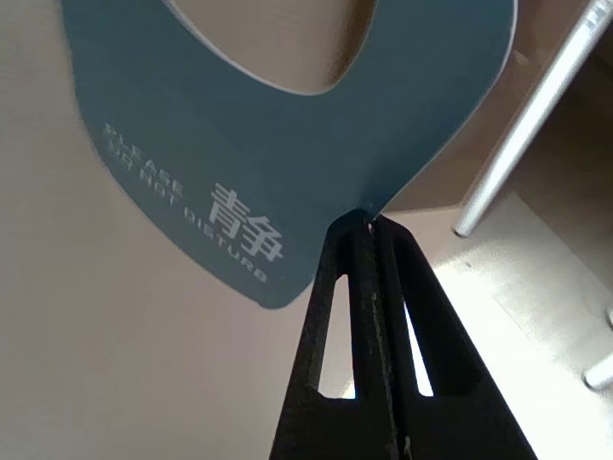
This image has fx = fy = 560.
Q: camera to pixel (541, 358) distance pls
A: approx. 127.8 cm
Q: Which is more close to camera, pixel (23, 192) or pixel (188, 316)?
A: pixel (23, 192)
Q: Quick one: depth of pixel (573, 221)?
A: approx. 157.6 cm
Q: Would you say pixel (535, 29) sits under 210 cm away from the camera?
A: yep
Q: Depth estimate for pixel (8, 267), please.
A: approx. 23.7 cm
